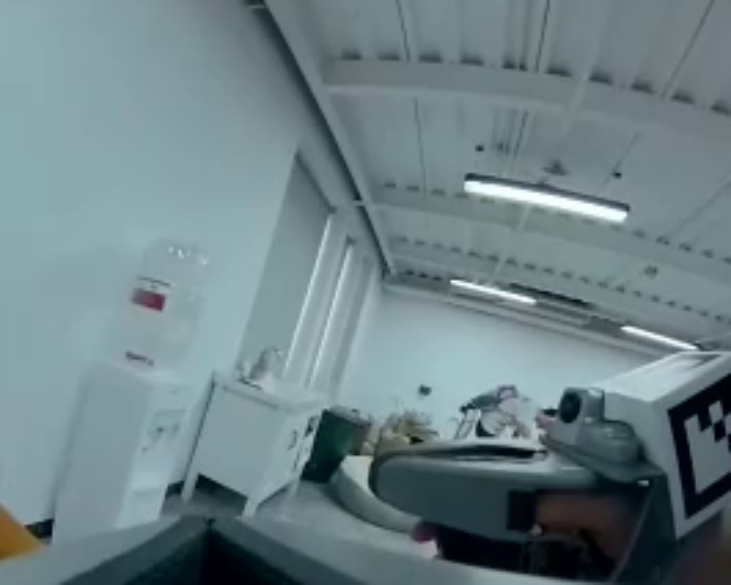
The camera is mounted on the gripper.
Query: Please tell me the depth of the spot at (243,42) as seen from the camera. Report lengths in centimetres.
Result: 210.0 cm
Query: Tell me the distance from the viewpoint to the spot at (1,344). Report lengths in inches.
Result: 36.1 in
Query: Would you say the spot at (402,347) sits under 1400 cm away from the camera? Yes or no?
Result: yes
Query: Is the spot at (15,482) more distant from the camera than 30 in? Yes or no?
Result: yes
